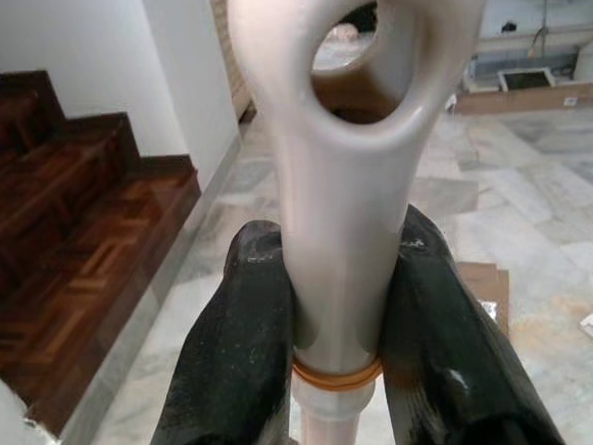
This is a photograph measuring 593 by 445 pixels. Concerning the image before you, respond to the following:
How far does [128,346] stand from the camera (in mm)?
1061

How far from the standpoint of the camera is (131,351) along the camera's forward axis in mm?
1068

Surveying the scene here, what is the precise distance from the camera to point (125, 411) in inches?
37.93

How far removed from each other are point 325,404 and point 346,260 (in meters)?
0.050

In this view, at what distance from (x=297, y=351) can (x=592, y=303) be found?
3.902ft

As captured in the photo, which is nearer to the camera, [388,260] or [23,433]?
[388,260]

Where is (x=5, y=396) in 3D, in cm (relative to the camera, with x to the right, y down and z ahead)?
(-51.9, 31.1, 75.3)

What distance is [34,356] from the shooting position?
88.4cm

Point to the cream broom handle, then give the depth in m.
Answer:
[350, 177], 0.059 m

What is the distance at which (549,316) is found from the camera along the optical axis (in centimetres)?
100.0

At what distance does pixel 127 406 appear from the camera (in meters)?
0.973

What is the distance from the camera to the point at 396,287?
0.076m

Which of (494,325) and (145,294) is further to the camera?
(145,294)

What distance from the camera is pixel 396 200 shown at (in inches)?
2.52

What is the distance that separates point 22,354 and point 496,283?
109.0 centimetres

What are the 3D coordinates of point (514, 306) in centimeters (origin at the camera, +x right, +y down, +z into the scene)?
(54.7, 21.1, 103.9)

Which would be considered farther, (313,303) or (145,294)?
(145,294)
